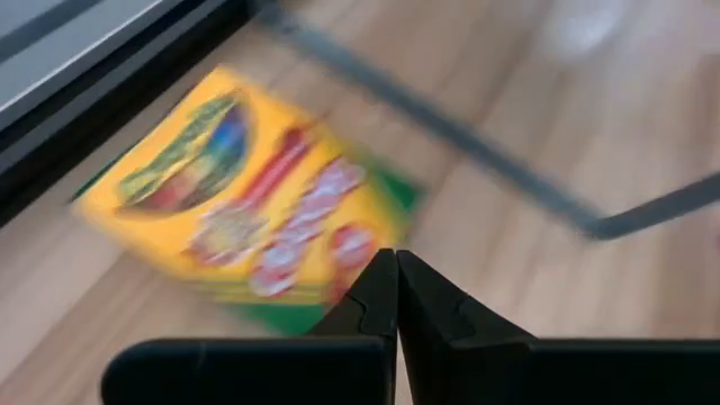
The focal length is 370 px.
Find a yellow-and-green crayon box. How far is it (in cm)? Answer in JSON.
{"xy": [261, 209], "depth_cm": 12.6}
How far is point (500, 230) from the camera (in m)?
0.174
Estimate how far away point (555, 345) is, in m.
0.036
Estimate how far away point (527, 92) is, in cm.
21.1
